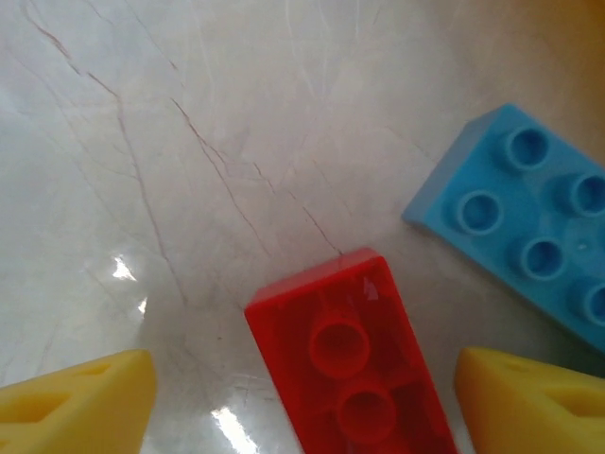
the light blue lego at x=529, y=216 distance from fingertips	63 millimetres.
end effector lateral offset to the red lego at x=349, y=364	10 millimetres right.
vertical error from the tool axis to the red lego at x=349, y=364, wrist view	10 millimetres up.
